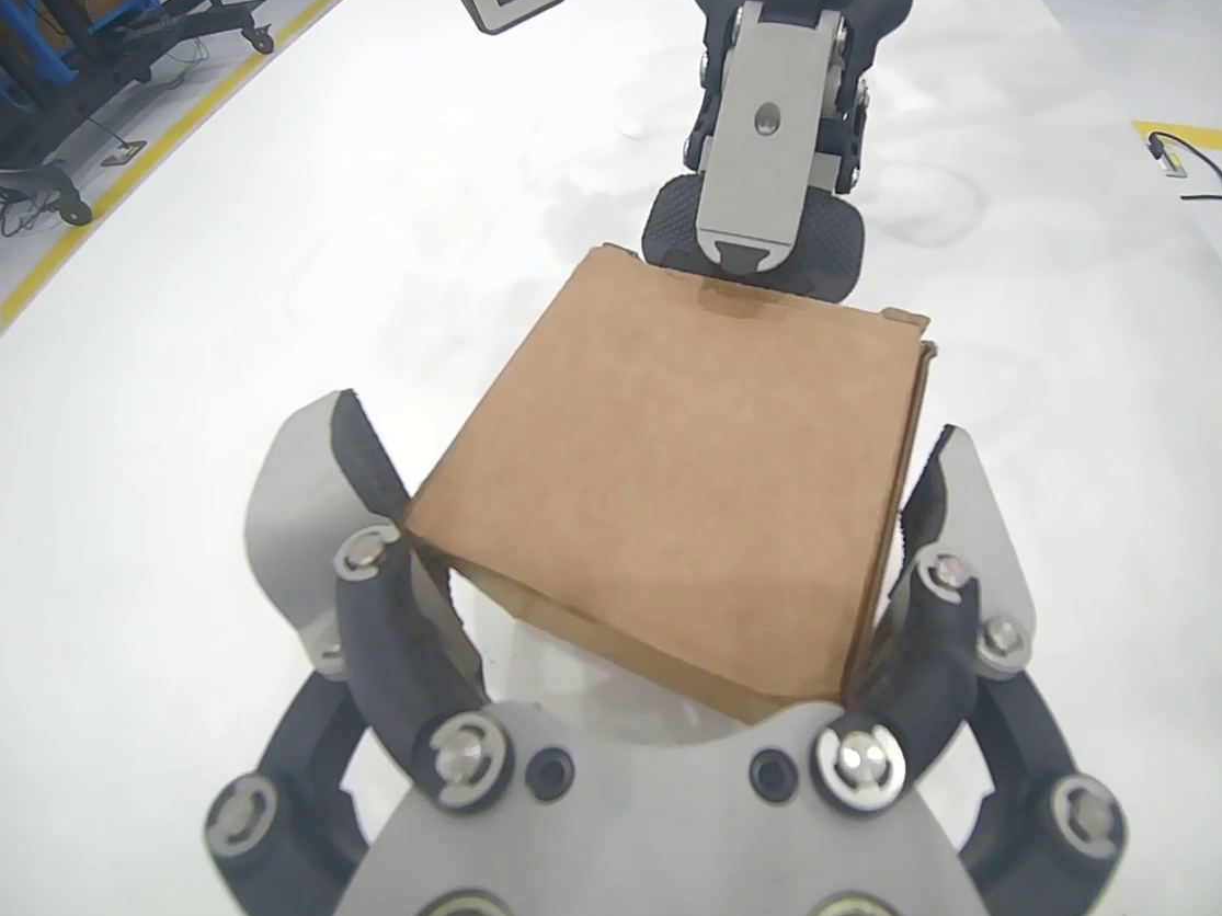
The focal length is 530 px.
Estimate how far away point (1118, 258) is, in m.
0.240
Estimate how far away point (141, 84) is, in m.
1.794
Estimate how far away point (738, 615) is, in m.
0.086
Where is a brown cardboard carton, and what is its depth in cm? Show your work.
Position in the image: (674, 482)
Opposite edges: (458, 433), (891, 532)
Span in pixels = √((891 − 458)² + (532 − 433)²) = 444 px
Physical span ≈ 8.6 cm
Depth = focal length × physical span ÷ span in pixels = 530 × 8.6 ÷ 444 = 10.3 cm
